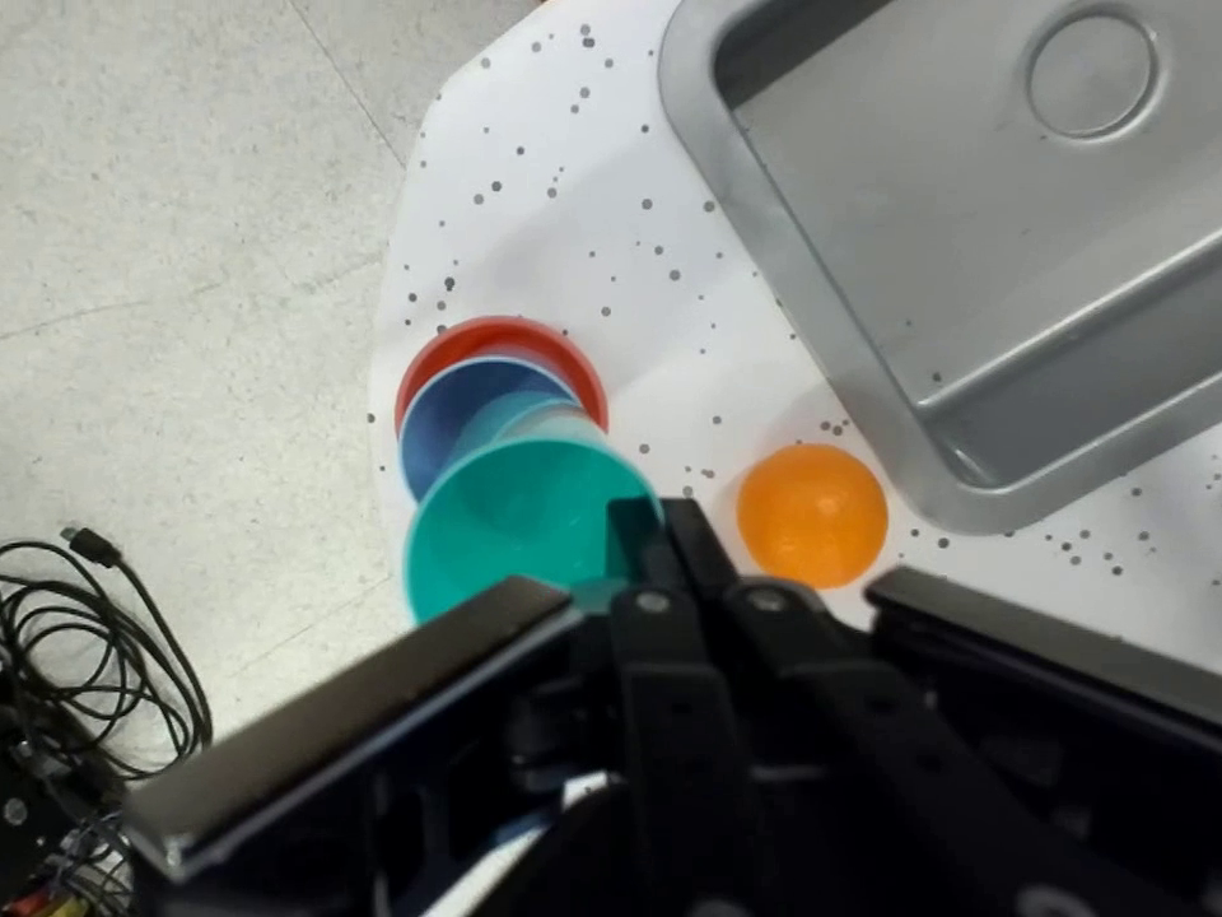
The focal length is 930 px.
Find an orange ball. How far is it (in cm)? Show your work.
Location: (814, 516)
Edge pixels: (738, 489), (885, 537)
Apparent span = √((885 − 738)² + (537 − 489)²) = 155 px
Physical span ≈ 4.2 cm
Distance from the camera = focal length × physical span ÷ apparent span = 930 × 4.2 ÷ 155 = 25.2 cm
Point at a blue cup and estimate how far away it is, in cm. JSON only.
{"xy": [446, 420], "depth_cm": 23.4}
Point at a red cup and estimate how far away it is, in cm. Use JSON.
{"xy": [497, 334], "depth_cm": 25.2}
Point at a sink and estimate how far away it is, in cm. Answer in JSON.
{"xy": [917, 256], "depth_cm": 32.6}
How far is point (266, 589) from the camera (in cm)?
95.2
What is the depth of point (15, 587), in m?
0.978
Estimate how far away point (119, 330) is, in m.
0.893
